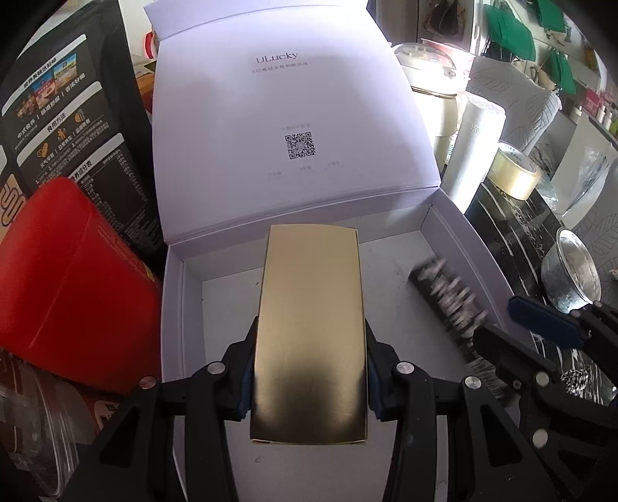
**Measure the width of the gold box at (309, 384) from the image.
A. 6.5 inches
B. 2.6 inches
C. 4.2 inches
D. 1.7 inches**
D. 1.7 inches

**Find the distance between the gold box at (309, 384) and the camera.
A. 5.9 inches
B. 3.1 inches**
B. 3.1 inches

